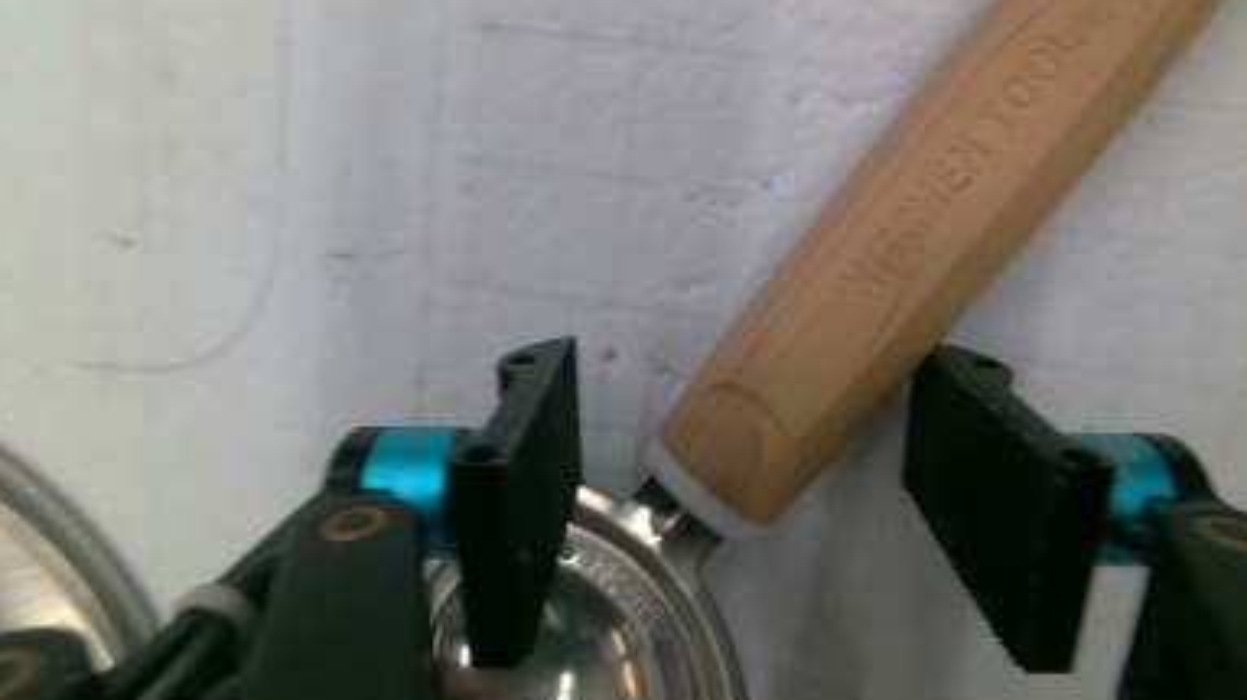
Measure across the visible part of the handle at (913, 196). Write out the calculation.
Real size ~ 2.3 cm
Edge pixels: (867, 157), (1000, 268)
Size in the image = sqrt((1000 - 867)**2 + (268 - 157)**2) = 173 px
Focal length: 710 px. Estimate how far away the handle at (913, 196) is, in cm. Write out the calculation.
Depth = focal length * real size / size in the image = 710 * 2.3 / 173 = 9.4 cm
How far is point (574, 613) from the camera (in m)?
0.10
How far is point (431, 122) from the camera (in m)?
0.11
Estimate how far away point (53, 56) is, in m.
0.11
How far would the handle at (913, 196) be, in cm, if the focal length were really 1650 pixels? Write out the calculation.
Depth = focal length * real size / size in the image = 1650 * 2.3 / 173 = 21.9 cm
